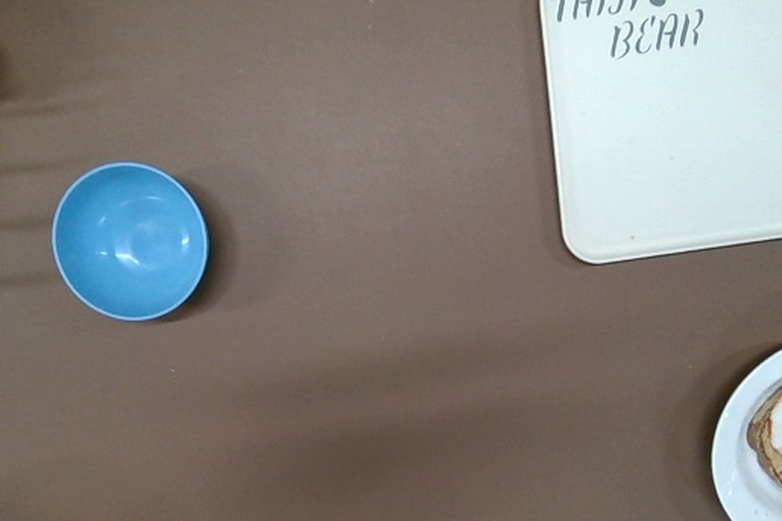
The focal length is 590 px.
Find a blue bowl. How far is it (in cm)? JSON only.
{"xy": [129, 239], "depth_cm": 55.1}
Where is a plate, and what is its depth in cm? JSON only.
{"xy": [761, 508], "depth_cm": 55.5}
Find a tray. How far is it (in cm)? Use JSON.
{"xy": [700, 63], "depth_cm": 51.7}
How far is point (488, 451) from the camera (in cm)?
57.3
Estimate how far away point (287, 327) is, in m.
0.562
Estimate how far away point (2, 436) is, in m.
0.585
